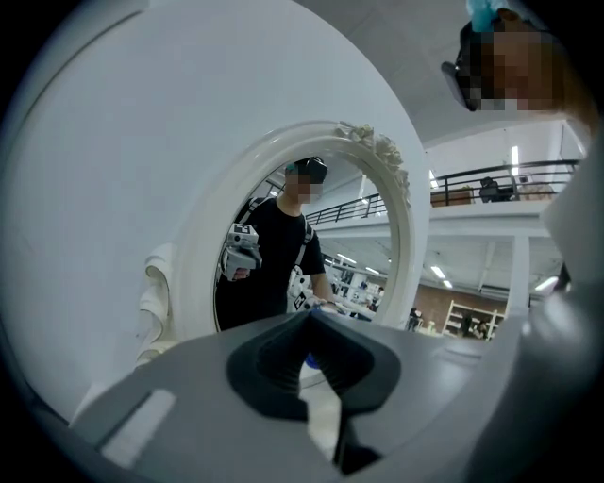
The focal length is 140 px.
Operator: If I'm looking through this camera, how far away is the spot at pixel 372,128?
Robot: about 246mm
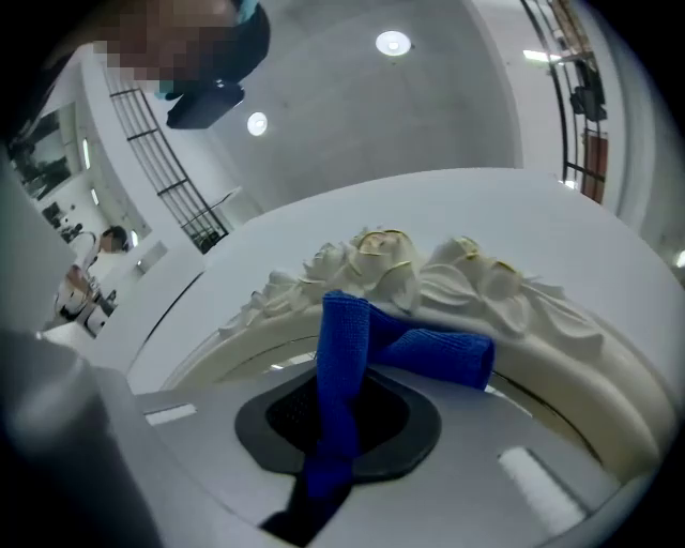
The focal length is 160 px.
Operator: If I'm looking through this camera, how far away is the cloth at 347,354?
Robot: about 75mm
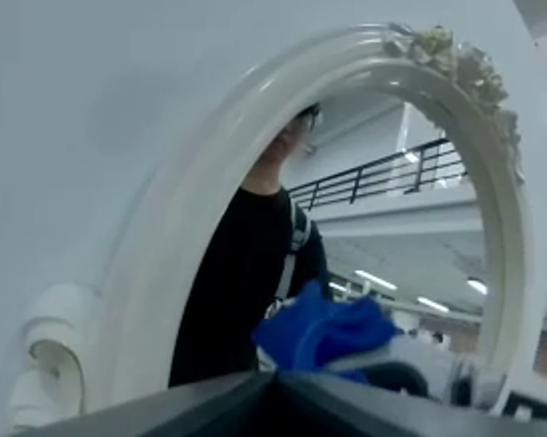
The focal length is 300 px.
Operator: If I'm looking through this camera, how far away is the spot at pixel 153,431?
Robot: about 61mm
